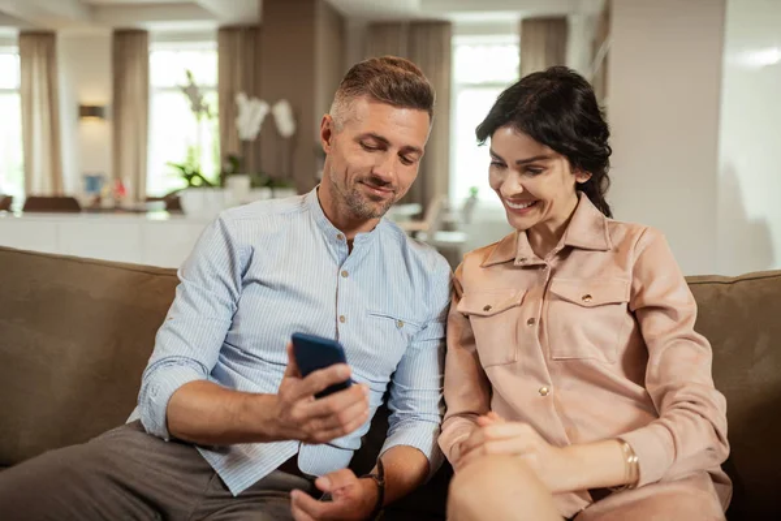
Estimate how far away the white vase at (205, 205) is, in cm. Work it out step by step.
Edge pixels: (180, 202), (226, 202)
Actual size ~ 24.1 cm
Apparent size = 226 - 180 = 46 px
Focal length ~ 720 px
Depth = focal length * actual size / apparent size = 720 * 24.1 / 46 = 377.2 cm
